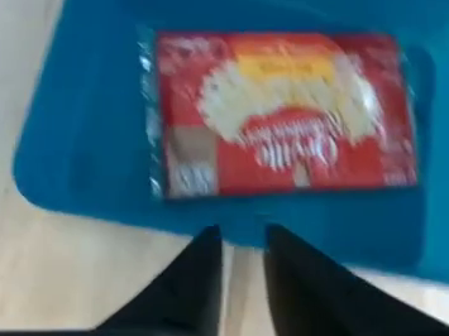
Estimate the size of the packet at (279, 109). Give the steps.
Real size ≈ 16.0 cm
Endpoints: (159, 115), (408, 103)
Size in pixels = √((408 − 159)² + (115 − 103)²) = 249 px
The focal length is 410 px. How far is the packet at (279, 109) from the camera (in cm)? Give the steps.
Depth = focal length × real size ÷ size in pixels = 410 × 16.0 ÷ 249 = 26.3 cm
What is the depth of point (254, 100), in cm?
24.6
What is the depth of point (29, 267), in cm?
22.2
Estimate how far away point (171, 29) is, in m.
0.26
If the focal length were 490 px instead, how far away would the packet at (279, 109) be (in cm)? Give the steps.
Depth = focal length × real size ÷ size in pixels = 490 × 16.0 ÷ 249 = 31.5 cm
